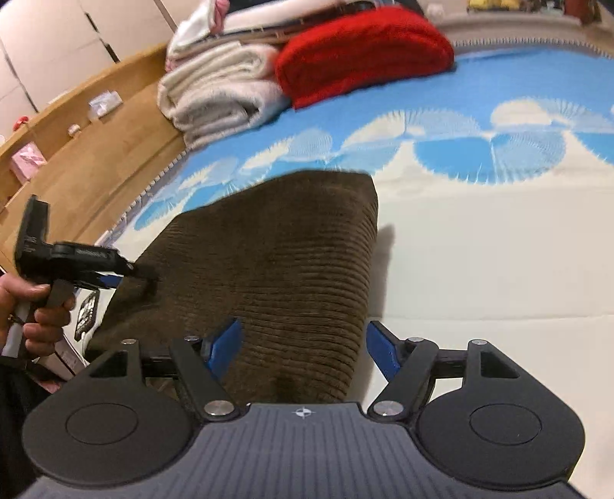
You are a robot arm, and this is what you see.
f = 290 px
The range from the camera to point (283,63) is 771mm.
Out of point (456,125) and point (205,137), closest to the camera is point (456,125).
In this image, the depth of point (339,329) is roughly 176mm.
